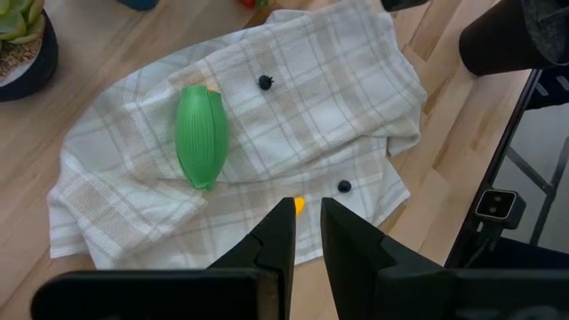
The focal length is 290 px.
**Question:** If you want to line up with the green pod, is it a left or a right move?
**Answer:** Should be left.

**Question:** the white checked towel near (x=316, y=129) less than 10 cm from the end effector fingertips
Write 1 for yes and 0 for no.
**Answer:** 0

**Question:** What's the forward offset of the green pod from the fingertips along the tool axis?
**Answer:** 13.6 cm in the pointing direction.

